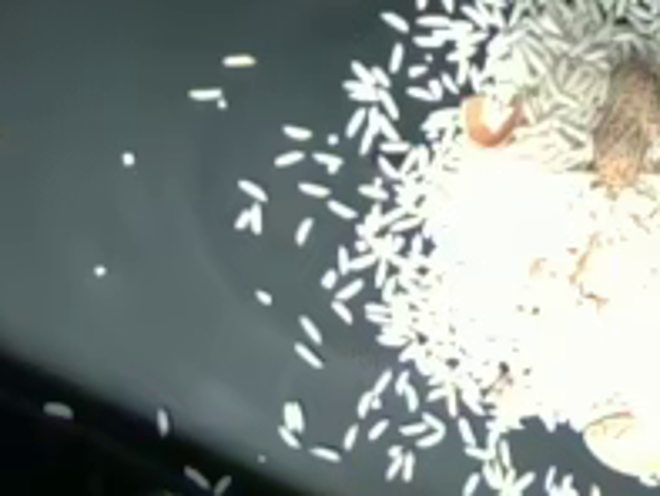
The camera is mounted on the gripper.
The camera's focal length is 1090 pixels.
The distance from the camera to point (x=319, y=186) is 9.6in.
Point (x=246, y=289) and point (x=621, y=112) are 3.6in apart.
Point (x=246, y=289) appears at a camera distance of 9.9in.
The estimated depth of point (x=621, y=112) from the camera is 9.0in.
